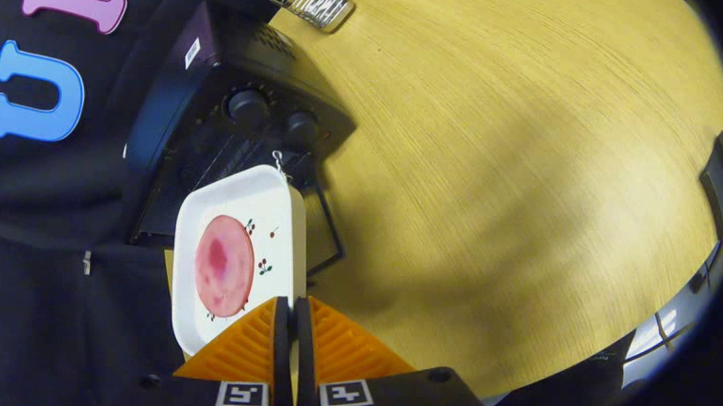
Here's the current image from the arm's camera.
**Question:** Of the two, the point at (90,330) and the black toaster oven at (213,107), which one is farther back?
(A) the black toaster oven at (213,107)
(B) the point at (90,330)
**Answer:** (B)

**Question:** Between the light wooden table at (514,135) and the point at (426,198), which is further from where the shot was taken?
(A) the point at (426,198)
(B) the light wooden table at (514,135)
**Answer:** (A)

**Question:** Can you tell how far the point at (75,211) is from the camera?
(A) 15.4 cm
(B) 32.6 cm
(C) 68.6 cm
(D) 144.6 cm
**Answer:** (C)

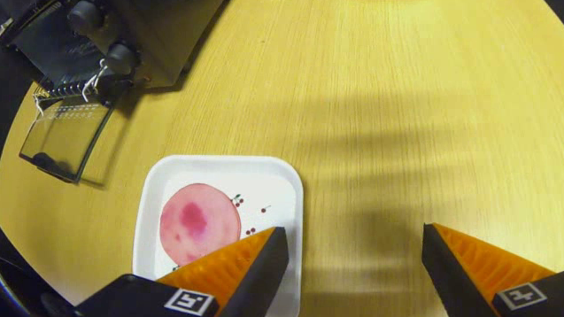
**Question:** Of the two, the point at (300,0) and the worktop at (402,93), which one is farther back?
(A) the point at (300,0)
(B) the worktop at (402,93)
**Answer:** (A)

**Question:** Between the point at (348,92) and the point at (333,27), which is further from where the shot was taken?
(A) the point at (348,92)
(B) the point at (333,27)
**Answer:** (B)

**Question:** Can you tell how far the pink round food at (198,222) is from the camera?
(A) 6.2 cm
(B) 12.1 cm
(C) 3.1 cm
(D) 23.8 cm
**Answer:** (D)

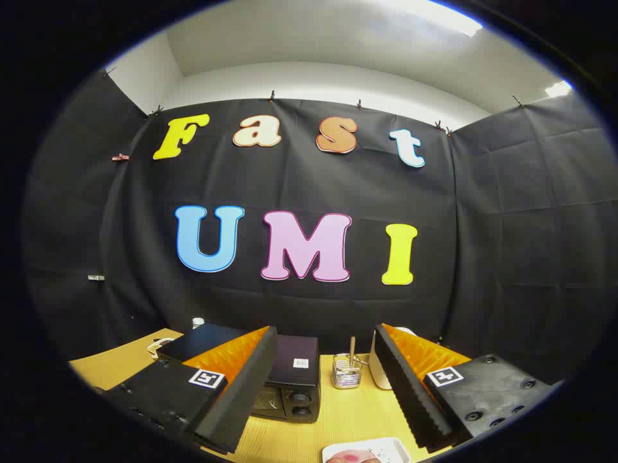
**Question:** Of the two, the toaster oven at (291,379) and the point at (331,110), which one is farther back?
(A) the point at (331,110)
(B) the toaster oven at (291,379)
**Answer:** (A)

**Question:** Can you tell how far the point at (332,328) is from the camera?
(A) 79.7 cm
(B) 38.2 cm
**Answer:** (A)

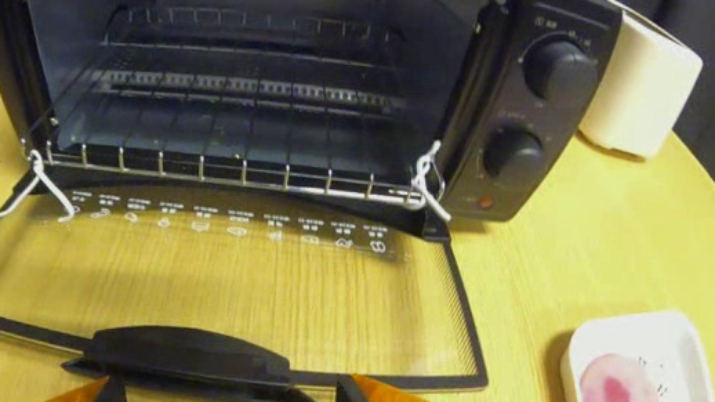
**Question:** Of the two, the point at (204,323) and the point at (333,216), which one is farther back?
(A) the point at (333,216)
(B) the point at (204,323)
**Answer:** (A)

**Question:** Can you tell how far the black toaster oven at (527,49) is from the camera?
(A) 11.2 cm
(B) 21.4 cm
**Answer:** (B)

